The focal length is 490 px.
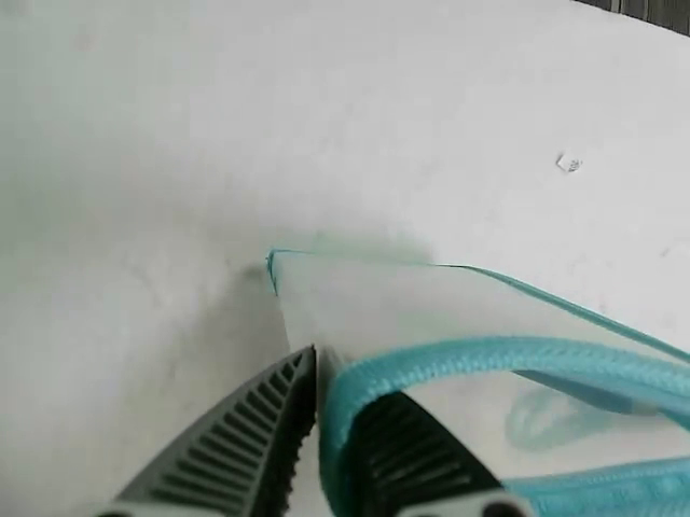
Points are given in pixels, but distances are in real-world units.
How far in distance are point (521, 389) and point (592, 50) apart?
285 millimetres

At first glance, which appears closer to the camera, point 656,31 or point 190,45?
point 190,45

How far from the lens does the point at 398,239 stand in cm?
33.4

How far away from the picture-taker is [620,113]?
15.20 inches

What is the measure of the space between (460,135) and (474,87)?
0.043m

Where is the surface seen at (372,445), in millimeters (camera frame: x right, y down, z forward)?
(5, 37, 97)

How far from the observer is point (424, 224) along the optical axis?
340 mm

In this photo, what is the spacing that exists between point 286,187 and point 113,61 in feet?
0.479

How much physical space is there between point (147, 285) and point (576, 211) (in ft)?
0.993

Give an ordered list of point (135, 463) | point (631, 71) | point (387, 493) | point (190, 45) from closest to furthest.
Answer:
1. point (387, 493)
2. point (135, 463)
3. point (190, 45)
4. point (631, 71)

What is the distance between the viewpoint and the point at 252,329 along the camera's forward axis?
1.004 feet

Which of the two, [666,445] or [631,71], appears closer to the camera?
[666,445]

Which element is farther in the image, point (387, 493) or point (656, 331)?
point (656, 331)

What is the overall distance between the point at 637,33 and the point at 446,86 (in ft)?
0.599

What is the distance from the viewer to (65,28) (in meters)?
0.334

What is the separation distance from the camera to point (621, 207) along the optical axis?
0.366 m

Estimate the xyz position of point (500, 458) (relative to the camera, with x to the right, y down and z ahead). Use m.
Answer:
(0.089, 0.113, 0.280)

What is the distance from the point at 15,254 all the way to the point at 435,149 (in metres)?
0.282

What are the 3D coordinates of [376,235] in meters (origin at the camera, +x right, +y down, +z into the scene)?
(0.021, -0.017, 0.333)

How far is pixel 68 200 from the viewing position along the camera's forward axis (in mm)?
308

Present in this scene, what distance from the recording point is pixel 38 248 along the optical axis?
0.298 meters

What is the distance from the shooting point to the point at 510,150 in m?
0.364

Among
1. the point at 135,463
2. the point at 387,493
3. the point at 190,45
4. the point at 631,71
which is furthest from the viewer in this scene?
the point at 631,71
